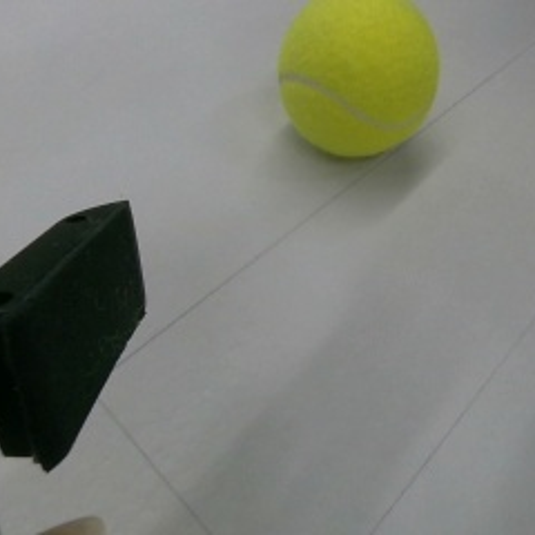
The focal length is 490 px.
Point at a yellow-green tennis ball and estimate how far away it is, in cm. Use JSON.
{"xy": [357, 59], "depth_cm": 17.1}
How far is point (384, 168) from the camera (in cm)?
22.0
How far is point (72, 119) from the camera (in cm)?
22.5
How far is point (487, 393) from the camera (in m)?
0.16
